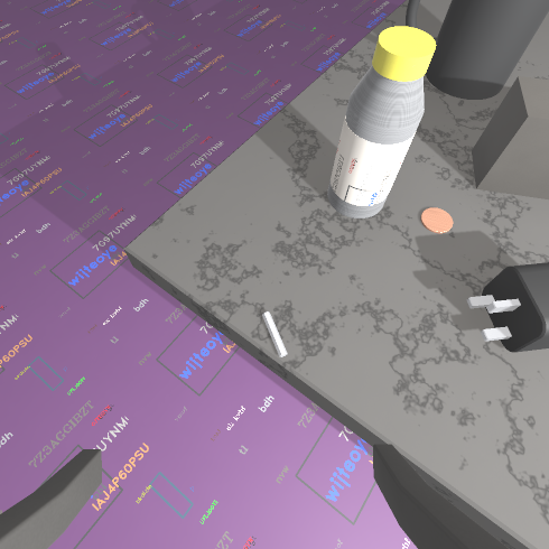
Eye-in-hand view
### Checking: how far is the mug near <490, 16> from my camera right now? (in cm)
~31.4 cm

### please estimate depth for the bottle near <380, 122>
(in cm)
~22.2 cm

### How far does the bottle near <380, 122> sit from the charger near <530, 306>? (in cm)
~13.5 cm

